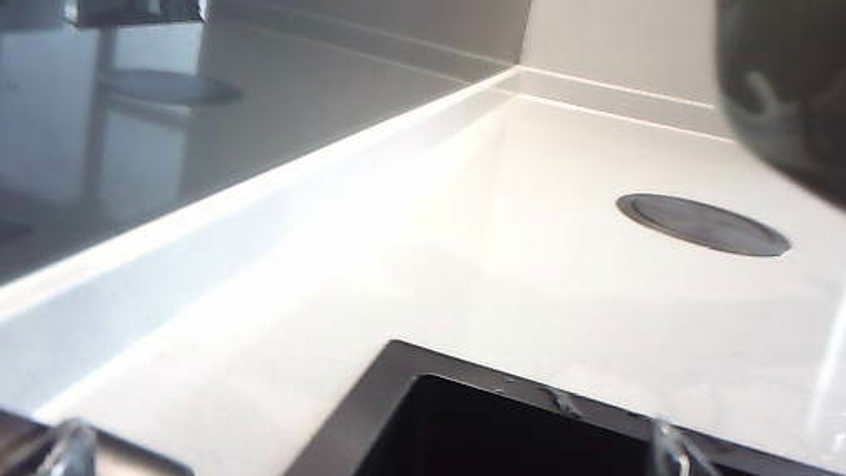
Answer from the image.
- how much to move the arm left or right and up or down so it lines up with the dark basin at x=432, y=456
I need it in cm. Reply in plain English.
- Translate 0.3 centimetres to the right and 24.8 centimetres down.
